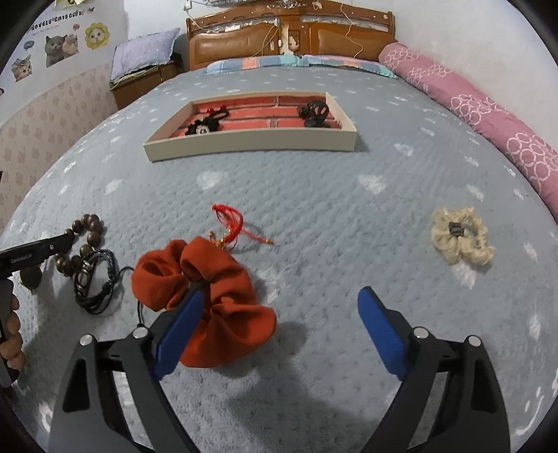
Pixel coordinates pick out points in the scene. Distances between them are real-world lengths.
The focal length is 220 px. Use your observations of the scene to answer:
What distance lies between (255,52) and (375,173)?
1695mm

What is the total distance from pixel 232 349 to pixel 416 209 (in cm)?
22.7

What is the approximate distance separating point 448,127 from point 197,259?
67.3cm

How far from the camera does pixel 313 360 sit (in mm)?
123

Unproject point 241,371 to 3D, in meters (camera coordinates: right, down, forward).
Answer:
(-0.026, 0.095, 0.118)

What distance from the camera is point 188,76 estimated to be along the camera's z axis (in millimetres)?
1129

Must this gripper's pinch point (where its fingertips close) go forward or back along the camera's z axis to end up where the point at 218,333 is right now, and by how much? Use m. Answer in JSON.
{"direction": "back", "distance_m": 0.021}

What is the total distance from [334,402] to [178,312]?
11.0cm

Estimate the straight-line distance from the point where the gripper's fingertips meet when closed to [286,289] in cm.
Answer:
3.2

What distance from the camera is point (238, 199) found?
226 mm

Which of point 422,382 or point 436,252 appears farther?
point 436,252

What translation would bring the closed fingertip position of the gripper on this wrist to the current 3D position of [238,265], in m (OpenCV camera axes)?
(-0.031, -0.010, 0.020)

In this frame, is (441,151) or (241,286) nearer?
(241,286)

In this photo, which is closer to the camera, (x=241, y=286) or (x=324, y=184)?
(x=241, y=286)

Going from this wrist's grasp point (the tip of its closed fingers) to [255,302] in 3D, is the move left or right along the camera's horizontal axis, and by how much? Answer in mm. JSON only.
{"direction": "left", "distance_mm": 19}

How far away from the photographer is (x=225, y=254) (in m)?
0.150

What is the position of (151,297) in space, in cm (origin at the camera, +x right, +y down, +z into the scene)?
(-8.3, 4.5, 11.7)

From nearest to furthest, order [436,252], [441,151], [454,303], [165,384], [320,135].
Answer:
1. [165,384]
2. [454,303]
3. [436,252]
4. [320,135]
5. [441,151]

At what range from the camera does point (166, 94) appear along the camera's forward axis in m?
0.771

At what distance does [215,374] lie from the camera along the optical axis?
11.5 centimetres

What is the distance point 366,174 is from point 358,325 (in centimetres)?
18.9

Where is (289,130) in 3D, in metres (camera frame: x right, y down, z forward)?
(0.012, -0.133, 0.270)

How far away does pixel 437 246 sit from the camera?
0.538 ft

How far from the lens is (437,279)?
0.493ft

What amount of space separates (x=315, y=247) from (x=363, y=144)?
0.219 meters

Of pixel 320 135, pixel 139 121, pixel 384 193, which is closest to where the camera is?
pixel 384 193

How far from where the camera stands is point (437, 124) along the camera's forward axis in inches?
16.45
